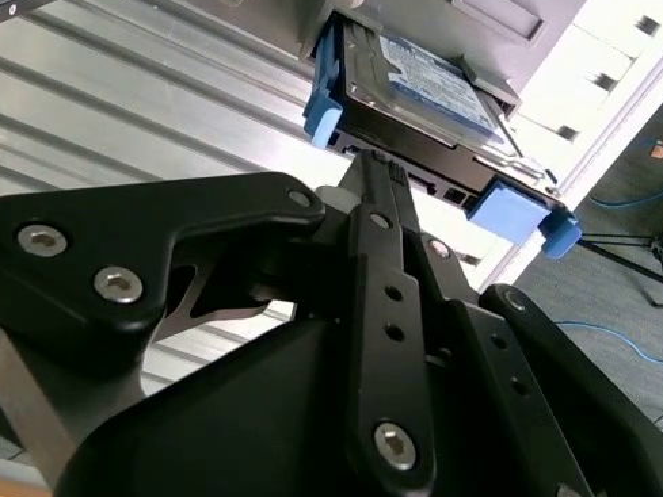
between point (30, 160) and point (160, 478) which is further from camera Point (30, 160).
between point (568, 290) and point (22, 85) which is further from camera Point (568, 290).
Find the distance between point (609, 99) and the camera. ~13.7 in.
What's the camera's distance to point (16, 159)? ~14.7 in.
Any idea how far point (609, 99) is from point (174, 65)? ~11.2 in.
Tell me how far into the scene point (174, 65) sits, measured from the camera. ~13.2 in.
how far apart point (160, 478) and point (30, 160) ~15.0 in.
